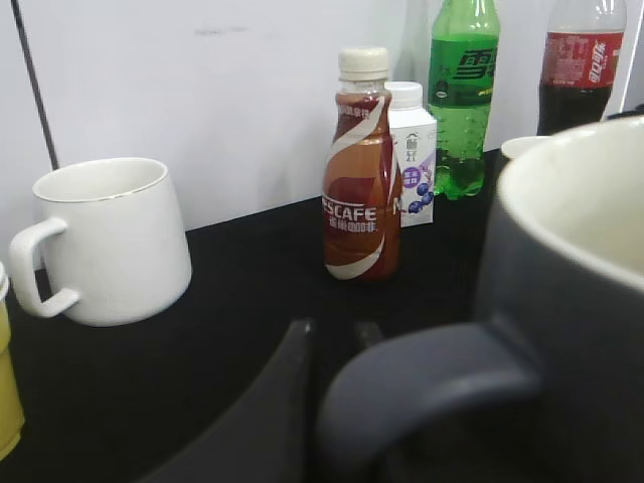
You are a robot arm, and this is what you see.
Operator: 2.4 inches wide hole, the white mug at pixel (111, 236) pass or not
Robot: No
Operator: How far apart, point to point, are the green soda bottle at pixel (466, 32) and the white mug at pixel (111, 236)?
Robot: I'd say 13.2 inches.
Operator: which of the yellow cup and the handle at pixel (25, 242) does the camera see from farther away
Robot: Looks like the handle.
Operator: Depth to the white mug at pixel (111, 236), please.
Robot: 11.8 inches.
